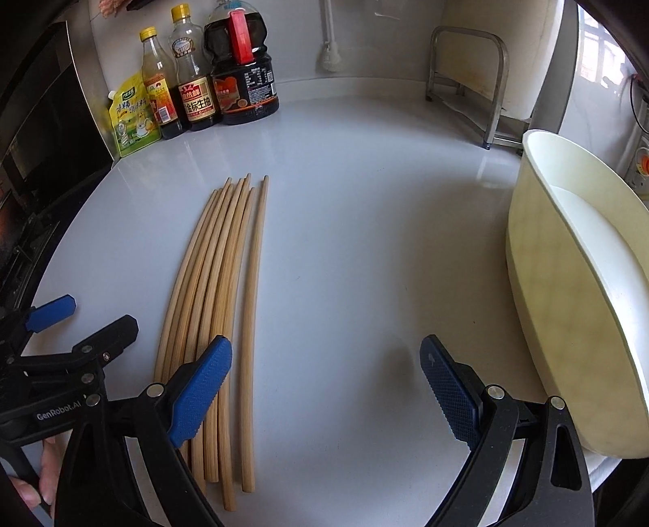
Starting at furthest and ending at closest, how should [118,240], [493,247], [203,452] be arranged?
1. [118,240]
2. [493,247]
3. [203,452]

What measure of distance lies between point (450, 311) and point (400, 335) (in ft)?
0.119

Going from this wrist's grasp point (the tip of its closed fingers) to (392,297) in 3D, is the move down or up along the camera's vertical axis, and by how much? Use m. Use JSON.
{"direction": "up", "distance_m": 0.024}

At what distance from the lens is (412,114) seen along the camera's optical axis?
31.9 cm

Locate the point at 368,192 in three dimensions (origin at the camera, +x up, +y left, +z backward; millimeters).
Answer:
(72, -37, -201)

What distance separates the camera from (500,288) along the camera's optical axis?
0.141 metres

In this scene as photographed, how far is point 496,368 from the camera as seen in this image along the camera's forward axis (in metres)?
0.113

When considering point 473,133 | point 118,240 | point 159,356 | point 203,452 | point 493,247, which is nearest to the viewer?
point 203,452

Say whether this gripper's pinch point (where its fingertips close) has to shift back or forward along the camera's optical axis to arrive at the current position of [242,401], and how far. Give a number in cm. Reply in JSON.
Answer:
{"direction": "back", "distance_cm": 1.8}

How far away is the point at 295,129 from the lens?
11.55 inches

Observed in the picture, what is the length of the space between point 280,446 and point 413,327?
3.80 inches

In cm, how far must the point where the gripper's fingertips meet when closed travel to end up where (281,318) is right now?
3.2

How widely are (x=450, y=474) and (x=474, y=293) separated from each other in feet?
0.365

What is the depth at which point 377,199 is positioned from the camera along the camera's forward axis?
0.195m

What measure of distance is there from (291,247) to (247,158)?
15.8 cm

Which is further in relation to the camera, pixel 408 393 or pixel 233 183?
pixel 233 183

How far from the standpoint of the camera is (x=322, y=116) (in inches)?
12.43

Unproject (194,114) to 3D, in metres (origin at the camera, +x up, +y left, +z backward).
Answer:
(0.283, 0.229, -0.321)

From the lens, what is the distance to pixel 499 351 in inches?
4.64

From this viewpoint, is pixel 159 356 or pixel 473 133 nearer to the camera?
pixel 159 356

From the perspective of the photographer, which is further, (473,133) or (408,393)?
(473,133)

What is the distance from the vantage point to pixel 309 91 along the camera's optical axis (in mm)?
371

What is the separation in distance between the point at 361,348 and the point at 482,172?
23.7 centimetres

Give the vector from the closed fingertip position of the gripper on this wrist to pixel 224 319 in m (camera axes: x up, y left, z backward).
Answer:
(0.011, 0.061, -0.010)

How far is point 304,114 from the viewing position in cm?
32.8

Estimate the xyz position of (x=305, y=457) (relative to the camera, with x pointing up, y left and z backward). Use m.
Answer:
(-0.088, 0.010, -0.099)

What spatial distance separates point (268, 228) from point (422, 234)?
0.116 meters
